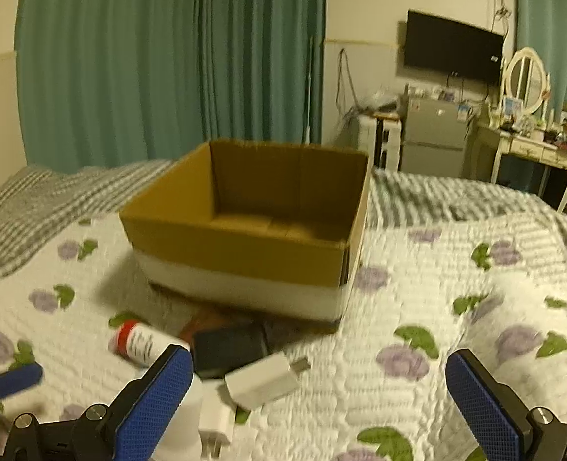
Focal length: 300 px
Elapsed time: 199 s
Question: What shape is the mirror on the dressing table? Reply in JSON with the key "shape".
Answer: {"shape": "oval"}

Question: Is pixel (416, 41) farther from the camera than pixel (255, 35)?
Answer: Nope.

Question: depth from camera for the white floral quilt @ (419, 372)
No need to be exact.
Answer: Estimated at 0.2 m.

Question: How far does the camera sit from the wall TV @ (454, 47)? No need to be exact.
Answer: It's roughly 1.6 m from the lens.

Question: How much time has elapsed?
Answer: 199 seconds

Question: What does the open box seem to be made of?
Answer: The open box seems to be made of cardboard.

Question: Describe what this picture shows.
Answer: An open box and several small items lie on a flowered quilt in a bedroom, with a gripper's two fingers at the bottom of the view and curtains, a TV and a dressing table behind.

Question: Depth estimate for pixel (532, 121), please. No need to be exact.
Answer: Pixel (532, 121) sits about 1.5 m away.

